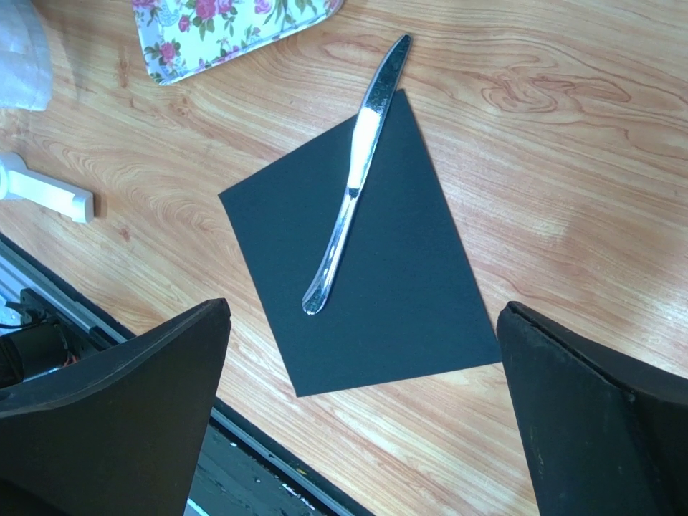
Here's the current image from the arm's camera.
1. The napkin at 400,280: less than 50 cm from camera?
Yes.
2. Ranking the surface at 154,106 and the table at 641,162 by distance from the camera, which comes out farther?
The surface at 154,106.
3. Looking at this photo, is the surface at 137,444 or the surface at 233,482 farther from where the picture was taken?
The surface at 233,482.
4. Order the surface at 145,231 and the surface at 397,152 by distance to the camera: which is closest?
The surface at 397,152.
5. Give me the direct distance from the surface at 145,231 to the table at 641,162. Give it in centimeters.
45 cm.
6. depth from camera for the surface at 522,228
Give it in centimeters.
29 cm.
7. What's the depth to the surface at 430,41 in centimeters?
30 cm.
